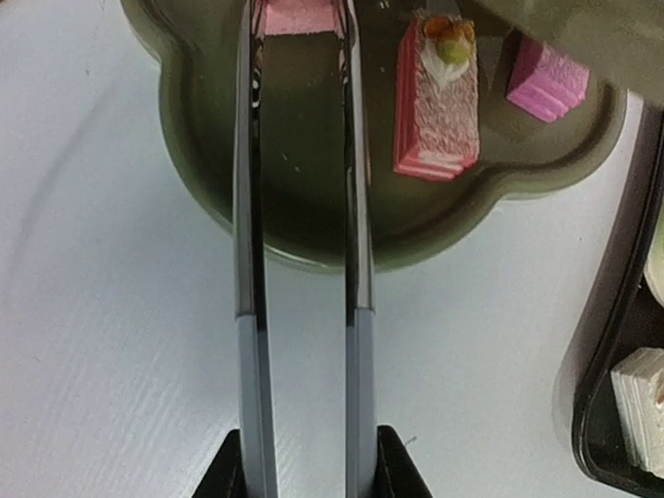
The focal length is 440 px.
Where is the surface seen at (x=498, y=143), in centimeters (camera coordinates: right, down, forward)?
(8.0, -4.9, 19.3)

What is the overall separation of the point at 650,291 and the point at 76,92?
322 millimetres

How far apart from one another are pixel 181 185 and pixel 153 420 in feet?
0.34

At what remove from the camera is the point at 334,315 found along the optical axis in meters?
0.18

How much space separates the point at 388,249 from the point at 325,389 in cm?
6.5

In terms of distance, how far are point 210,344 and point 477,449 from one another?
133 mm

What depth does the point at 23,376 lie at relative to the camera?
0.16 m

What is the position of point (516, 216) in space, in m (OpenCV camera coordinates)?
(0.089, -0.015, 0.196)

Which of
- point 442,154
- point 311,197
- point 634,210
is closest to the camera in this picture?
point 442,154

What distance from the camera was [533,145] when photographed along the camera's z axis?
0.634 feet

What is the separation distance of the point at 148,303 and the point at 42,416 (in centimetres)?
8.1

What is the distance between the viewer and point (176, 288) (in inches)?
6.91

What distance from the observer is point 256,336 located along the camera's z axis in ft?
0.26

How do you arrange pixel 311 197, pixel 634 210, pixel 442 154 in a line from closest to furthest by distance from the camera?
1. pixel 442 154
2. pixel 311 197
3. pixel 634 210

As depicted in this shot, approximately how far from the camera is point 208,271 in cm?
17.8

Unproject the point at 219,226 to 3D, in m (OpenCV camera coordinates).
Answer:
(-0.047, -0.009, 0.179)

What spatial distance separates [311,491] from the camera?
0.17 m

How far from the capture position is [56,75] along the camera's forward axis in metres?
0.17

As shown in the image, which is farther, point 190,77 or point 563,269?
point 563,269

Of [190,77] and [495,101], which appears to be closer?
[190,77]

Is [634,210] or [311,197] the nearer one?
[311,197]

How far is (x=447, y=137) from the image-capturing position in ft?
0.52

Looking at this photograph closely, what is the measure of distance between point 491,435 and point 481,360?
0.04 m
